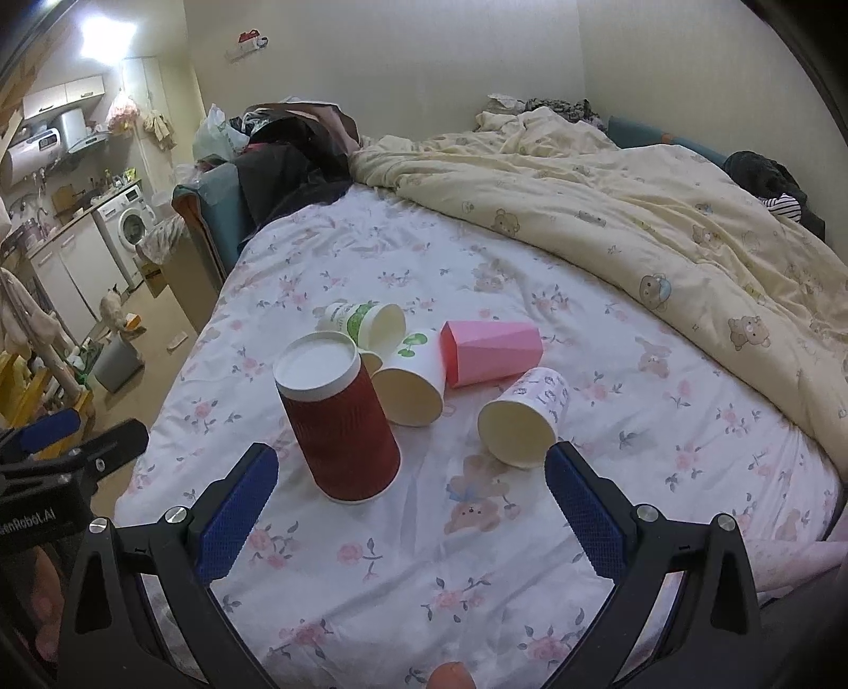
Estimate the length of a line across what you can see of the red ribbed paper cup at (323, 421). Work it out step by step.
True span: about 6.4 cm
Opposite edges: (294, 434), (378, 400)
Span in pixels = sqrt((378 - 294)^2 + (434 - 400)^2) = 91 px
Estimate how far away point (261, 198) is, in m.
0.691
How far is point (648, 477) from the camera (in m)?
0.218
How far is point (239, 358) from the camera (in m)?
0.392
